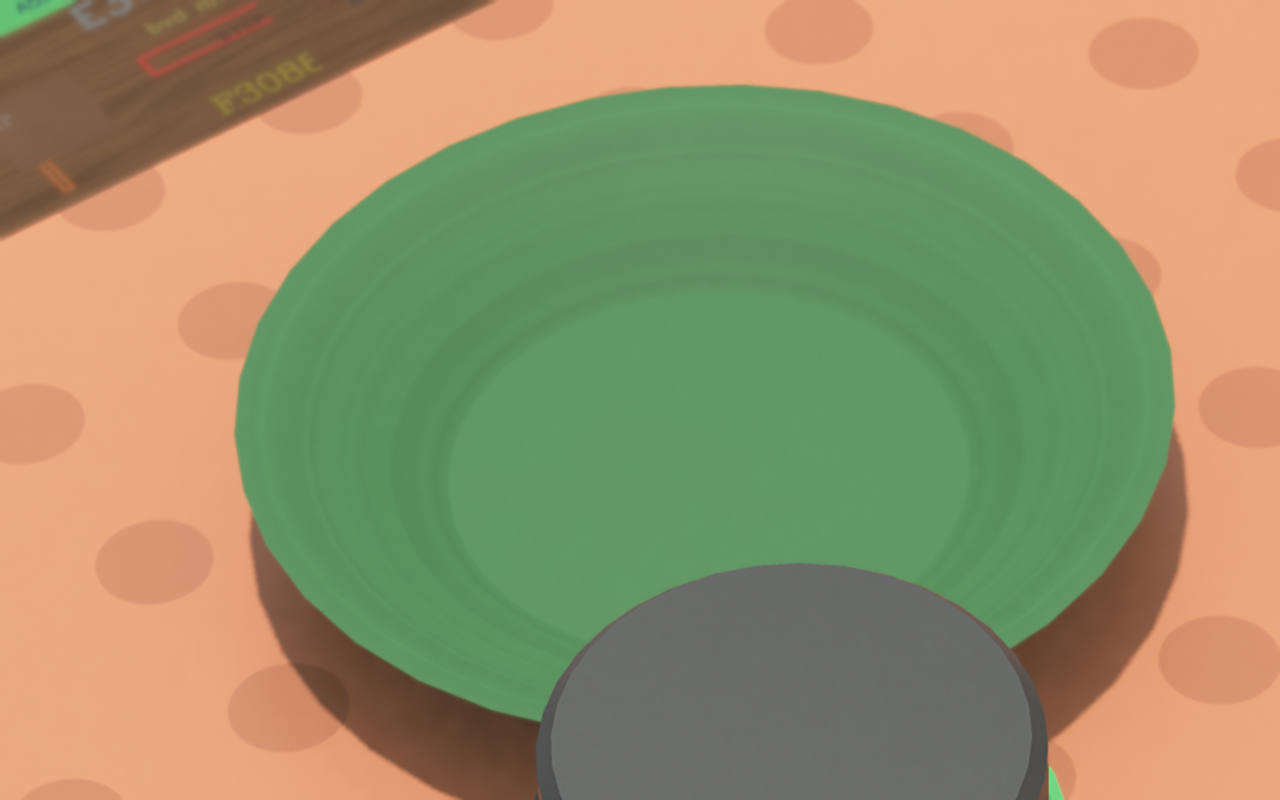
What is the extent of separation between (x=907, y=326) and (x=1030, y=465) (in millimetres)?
42

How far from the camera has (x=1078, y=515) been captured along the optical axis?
92.9cm

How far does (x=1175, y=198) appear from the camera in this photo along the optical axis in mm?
1006

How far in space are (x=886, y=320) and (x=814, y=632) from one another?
24.3 cm

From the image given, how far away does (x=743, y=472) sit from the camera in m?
0.96

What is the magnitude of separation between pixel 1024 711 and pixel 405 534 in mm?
232

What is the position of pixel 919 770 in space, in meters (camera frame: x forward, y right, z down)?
(0.724, 0.034, 0.045)

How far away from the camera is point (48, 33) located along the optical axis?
2487 millimetres

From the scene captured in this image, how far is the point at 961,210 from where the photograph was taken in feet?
3.22

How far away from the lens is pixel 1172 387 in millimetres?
942

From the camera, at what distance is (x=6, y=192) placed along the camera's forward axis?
241.5 centimetres

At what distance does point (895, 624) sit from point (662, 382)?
236 mm

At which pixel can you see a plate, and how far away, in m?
(696, 378), 0.974 m

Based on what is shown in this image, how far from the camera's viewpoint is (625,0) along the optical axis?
3.449ft

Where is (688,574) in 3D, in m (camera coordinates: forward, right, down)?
(0.942, 0.008, 0.028)

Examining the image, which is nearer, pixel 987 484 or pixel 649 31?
pixel 987 484

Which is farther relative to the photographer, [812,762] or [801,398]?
[801,398]

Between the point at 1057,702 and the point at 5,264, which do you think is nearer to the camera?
the point at 1057,702
